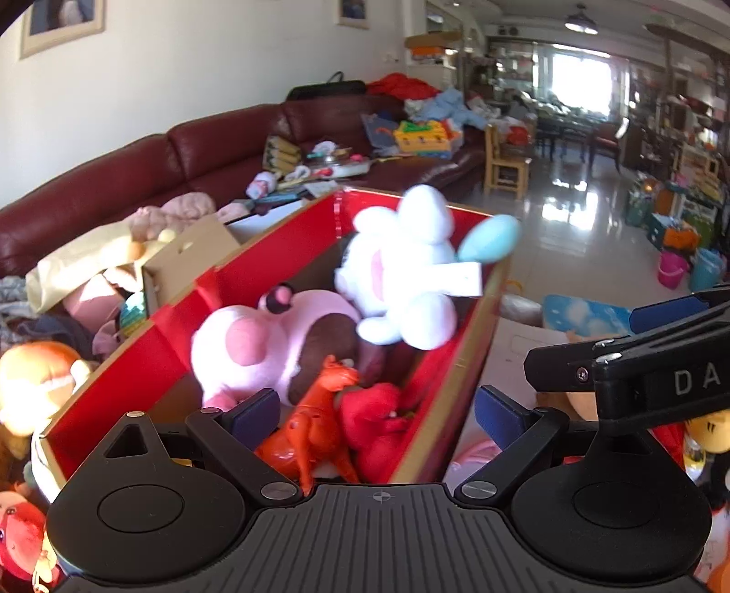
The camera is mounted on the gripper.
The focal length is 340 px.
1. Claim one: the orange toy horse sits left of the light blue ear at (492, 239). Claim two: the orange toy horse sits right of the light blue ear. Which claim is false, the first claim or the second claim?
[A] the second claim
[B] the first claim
A
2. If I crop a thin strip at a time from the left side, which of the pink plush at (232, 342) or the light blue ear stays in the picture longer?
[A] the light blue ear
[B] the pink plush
A
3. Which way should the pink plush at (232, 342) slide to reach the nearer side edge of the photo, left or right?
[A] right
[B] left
B
